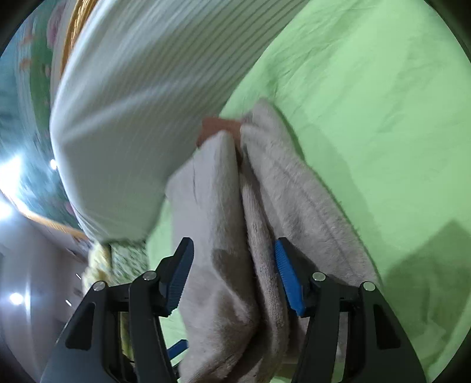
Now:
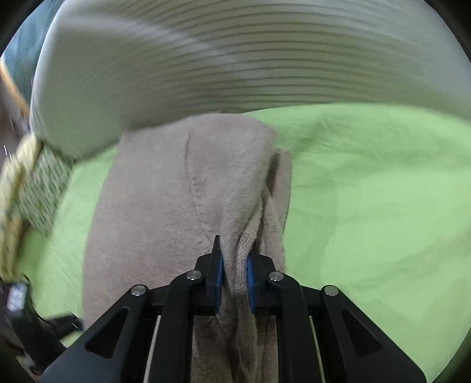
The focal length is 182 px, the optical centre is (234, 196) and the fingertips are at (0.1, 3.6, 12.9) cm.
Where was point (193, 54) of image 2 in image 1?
[164, 96]
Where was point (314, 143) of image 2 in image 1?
[278, 79]
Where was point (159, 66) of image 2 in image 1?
[152, 119]
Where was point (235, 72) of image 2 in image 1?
[197, 85]
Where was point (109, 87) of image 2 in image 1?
[130, 158]
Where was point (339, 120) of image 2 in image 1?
[277, 51]
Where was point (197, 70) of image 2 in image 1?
[175, 102]
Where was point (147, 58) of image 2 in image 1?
[141, 119]
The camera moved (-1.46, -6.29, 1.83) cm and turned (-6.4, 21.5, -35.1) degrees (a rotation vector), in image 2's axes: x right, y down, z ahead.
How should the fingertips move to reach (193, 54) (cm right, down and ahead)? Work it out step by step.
Match in image 1: (164, 96)
Lens distortion: large, but it has little effect on this depth
Without the rotation = (164, 96) rotated by (6.4, -21.5, 35.1) degrees = (169, -5)
Shift in y = -5 - 54 = -59 px
Pixels from centre = -5 - 196 = -201 px
Depth = (focal length × move down - pixels from centre × move ahead) / shift = (182 × (-6.29) - (-201) × 1.83) / (-59) = (-1144.78 - (-367.83)) / (-59) = -776.95 / (-59) = 13.2 cm
Right of the camera ≈ -3.9 cm
Down from the camera ≈ -13.5 cm
From the fingertips = (right, down, depth) - fingertips = (-3.9, -13.5, 13.2) - (0.1, 3.6, 12.9) = (-4.0, -17.1, 0.3) cm
Between the fingers? no
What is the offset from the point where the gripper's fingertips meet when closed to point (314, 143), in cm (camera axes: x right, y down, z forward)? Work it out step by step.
Match in image 1: (278, 79)
Lens distortion: too large to triangulate
Estimated depth ≈ 14.7 cm
Right of the camera ≈ 7.2 cm
Down from the camera ≈ -4.7 cm
From the fingertips = (right, down, depth) - fingertips = (7.2, -4.7, 14.7) - (0.1, 3.6, 12.9) = (7.1, -8.3, 1.8) cm
Between the fingers? no
